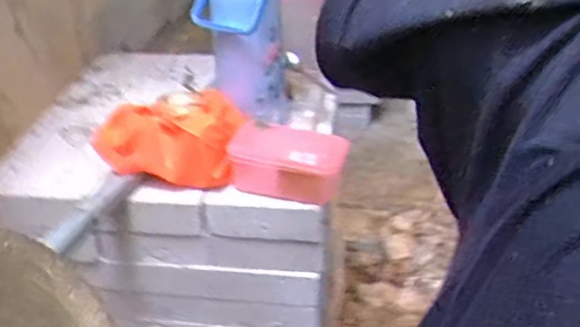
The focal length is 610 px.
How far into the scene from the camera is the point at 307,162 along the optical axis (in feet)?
3.087

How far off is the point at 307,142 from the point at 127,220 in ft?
1.085

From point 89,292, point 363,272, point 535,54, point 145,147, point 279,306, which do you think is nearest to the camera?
point 535,54

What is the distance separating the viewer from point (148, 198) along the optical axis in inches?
39.36

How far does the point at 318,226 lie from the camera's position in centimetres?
99.2

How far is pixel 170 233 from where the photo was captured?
1.031 metres

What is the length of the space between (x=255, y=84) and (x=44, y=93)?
141.3 cm

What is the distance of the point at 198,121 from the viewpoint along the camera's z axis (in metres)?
0.999

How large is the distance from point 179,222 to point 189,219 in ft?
0.059

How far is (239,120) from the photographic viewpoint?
103.2 centimetres

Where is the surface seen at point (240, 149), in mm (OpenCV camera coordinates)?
(-77, -22, 950)

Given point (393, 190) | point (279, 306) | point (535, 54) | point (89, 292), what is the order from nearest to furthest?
point (535, 54)
point (89, 292)
point (279, 306)
point (393, 190)

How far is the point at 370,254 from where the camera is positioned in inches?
80.71

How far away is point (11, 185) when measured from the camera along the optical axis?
104.7cm

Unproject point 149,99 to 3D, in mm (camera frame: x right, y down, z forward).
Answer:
(-300, -137, 1305)

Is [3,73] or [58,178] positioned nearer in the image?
[58,178]

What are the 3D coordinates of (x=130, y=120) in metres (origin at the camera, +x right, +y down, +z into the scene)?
(-0.260, -0.070, 0.996)

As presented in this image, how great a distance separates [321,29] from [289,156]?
0.671 m

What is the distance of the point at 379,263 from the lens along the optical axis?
6.643 ft

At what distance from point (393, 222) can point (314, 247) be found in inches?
47.29

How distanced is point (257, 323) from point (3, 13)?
5.147ft

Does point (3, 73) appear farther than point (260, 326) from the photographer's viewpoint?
Yes

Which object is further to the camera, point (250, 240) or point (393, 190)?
point (393, 190)
